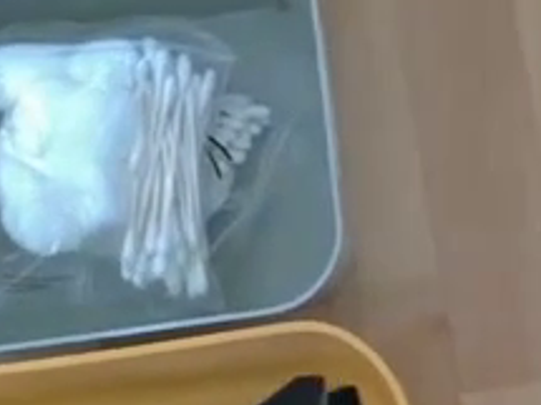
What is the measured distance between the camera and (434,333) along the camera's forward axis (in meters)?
0.310

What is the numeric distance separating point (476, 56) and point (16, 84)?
0.565ft

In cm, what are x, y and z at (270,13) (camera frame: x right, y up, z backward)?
(0.2, 7.5, -34.0)

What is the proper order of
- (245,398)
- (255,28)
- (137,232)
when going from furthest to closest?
(255,28) > (245,398) > (137,232)

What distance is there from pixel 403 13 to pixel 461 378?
0.489ft

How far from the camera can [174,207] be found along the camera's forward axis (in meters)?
0.294

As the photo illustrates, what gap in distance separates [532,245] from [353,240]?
0.231 feet

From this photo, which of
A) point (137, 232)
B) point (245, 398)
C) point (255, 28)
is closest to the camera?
point (137, 232)

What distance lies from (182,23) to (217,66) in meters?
0.021

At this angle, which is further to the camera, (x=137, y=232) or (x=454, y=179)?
(x=454, y=179)

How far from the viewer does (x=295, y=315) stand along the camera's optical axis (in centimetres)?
32.0

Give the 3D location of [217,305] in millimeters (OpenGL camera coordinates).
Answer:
(-18, -37, -297)

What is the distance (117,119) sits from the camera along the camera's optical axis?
294mm

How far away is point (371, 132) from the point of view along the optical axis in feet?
1.084

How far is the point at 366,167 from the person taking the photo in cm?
32.8

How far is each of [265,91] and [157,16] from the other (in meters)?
0.050

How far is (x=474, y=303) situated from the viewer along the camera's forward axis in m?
0.308

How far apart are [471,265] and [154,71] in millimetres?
137

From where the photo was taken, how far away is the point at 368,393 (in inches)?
12.09

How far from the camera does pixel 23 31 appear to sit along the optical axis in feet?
1.041

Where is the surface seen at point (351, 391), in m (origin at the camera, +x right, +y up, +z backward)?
(0.031, -0.072, -0.308)

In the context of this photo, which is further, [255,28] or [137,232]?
[255,28]
